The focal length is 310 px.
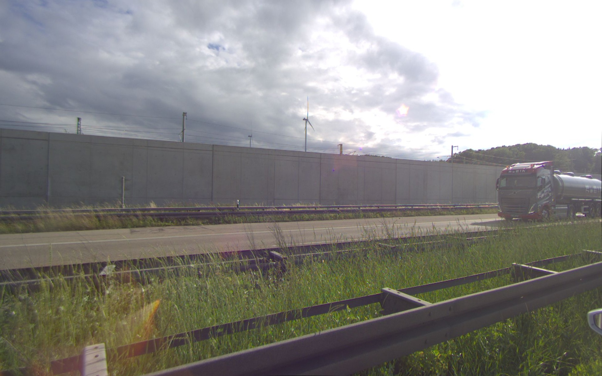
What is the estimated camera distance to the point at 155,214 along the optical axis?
54.3 ft

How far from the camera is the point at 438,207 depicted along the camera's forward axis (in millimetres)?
28368

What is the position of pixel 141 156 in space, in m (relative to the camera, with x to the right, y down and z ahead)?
(-11.31, -2.26, 21.58)

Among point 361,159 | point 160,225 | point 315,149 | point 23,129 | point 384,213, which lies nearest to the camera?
point 160,225

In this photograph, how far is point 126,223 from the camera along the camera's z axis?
1551 centimetres

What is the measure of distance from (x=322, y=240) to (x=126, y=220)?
11.1 m

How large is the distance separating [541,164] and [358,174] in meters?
14.9

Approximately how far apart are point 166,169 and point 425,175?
28.3 meters

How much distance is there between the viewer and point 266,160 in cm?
2631

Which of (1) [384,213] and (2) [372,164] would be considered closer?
(1) [384,213]

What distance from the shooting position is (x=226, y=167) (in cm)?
2460

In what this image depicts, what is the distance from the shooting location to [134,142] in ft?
70.1

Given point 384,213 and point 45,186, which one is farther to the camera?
point 384,213

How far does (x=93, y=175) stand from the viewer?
2018 cm

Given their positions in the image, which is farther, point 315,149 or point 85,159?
point 315,149

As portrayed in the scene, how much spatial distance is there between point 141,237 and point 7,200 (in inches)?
548

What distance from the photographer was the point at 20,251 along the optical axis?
26.0ft

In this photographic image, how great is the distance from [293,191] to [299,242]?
18.0 meters

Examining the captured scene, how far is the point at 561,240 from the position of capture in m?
5.10

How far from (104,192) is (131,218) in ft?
21.0

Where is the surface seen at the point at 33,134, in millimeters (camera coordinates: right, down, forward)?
(-16314, -3218, 18646)

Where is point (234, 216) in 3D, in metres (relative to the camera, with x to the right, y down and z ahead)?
(-4.11, 1.53, 18.50)

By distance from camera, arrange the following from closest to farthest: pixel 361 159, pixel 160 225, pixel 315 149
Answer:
pixel 160 225 < pixel 315 149 < pixel 361 159
